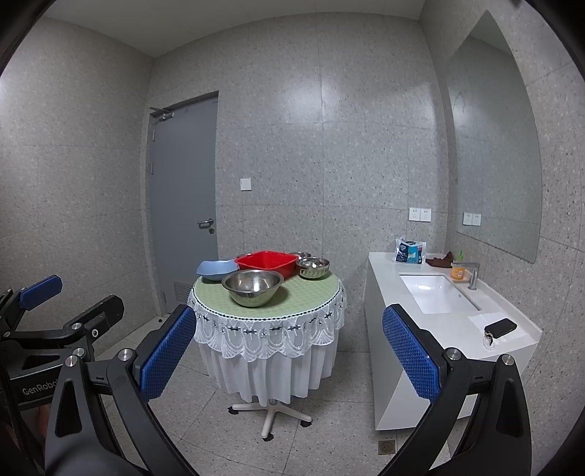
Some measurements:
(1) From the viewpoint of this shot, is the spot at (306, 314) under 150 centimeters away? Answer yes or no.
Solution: Yes.
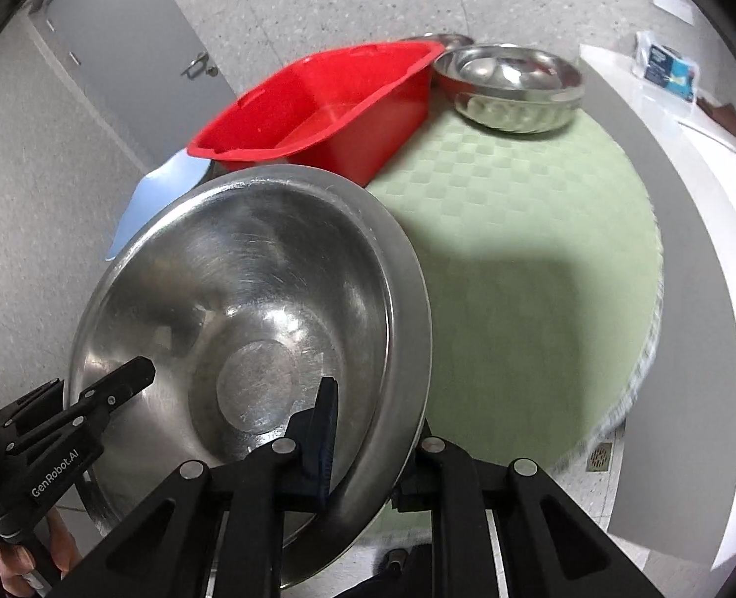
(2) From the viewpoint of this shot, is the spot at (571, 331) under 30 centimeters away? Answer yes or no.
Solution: Yes.
